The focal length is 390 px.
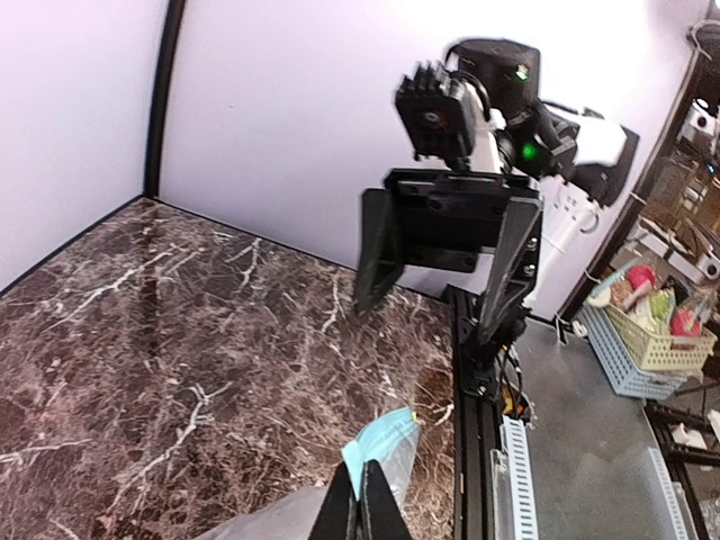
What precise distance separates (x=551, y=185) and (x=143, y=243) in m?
0.692

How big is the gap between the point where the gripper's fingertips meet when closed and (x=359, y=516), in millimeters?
21

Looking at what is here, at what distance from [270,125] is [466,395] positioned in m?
0.610

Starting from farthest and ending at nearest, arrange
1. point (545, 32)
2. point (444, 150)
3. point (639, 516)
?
point (545, 32) → point (639, 516) → point (444, 150)

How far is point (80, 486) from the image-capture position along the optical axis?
0.932ft

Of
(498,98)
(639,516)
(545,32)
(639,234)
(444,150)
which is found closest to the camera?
(444,150)

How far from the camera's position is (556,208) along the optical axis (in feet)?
1.650

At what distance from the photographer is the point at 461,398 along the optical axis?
0.560 m

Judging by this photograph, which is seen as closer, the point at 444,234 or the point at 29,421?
the point at 444,234

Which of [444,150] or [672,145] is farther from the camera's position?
[672,145]

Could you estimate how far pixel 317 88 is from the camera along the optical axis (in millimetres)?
667

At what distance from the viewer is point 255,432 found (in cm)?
41.8

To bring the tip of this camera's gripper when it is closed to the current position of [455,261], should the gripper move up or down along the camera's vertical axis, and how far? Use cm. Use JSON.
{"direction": "up", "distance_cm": 6.1}

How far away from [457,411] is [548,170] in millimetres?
379

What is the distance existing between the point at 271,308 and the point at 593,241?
2.181ft

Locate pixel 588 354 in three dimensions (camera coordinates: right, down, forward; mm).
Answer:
(552, 193, 765)

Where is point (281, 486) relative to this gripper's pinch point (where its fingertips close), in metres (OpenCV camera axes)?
(-0.078, 0.180, 0.279)

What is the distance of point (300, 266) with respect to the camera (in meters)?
0.728

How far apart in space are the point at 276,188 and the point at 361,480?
74.8 cm

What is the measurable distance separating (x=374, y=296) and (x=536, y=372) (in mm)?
574

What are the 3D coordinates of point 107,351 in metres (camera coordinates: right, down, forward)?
(-0.320, 0.105, 0.431)

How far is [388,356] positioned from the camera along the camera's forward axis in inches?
23.41

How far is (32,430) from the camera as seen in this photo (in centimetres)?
30.3

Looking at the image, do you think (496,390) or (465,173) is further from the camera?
(496,390)

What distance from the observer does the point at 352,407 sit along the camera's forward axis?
0.492 metres

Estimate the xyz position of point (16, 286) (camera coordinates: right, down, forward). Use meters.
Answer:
(-0.523, 0.023, 0.444)

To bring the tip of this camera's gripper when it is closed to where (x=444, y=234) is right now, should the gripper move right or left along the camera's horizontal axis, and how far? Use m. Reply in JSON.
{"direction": "right", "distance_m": 0.061}
